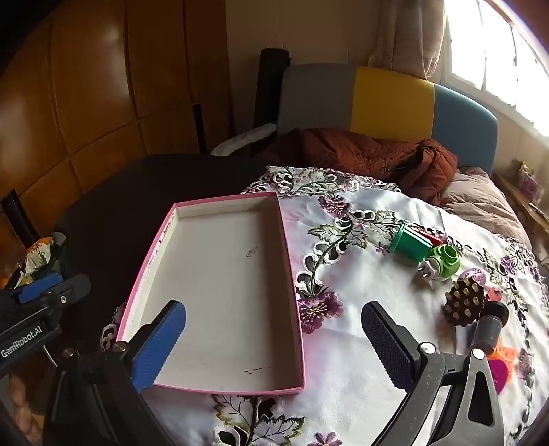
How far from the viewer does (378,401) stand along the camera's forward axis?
5.40 inches

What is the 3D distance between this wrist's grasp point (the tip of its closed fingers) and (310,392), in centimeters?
11.0

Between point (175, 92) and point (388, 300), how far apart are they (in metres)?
1.279

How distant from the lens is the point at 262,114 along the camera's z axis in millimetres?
1042

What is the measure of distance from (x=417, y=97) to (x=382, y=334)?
101.1cm

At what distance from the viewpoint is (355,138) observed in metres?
0.739

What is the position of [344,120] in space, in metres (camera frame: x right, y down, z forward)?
(0.324, -0.544, 0.811)

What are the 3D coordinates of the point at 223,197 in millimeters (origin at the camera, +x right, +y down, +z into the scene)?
(-86, -73, 354)

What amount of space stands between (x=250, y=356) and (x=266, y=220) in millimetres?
215

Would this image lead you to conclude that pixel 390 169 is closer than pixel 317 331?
No

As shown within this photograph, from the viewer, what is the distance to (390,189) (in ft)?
1.411

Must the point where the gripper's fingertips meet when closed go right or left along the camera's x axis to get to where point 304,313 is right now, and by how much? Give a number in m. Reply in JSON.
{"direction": "right", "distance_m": 0.034}

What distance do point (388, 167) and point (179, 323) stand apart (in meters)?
0.695

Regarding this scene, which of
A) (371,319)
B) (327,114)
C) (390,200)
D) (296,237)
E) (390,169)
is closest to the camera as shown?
(371,319)

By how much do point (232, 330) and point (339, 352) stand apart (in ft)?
0.368

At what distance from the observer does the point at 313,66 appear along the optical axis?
76.0 centimetres

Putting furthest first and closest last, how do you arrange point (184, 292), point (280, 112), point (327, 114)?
point (280, 112)
point (327, 114)
point (184, 292)

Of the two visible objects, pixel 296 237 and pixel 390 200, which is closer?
pixel 296 237

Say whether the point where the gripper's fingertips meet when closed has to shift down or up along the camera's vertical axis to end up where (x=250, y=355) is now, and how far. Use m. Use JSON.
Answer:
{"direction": "down", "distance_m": 0.076}

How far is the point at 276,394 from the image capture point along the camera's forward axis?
155 millimetres

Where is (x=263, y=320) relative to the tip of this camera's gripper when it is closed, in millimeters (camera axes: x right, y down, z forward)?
(-11, 49, 83)

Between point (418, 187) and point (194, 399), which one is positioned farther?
point (418, 187)

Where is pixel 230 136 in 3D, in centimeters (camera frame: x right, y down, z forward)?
(-31.1, -75.7, 138.3)

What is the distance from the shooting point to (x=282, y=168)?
0.454 metres

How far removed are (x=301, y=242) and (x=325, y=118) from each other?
81.6 cm

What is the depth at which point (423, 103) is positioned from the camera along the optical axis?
58.7 centimetres

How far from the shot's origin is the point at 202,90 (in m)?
1.013
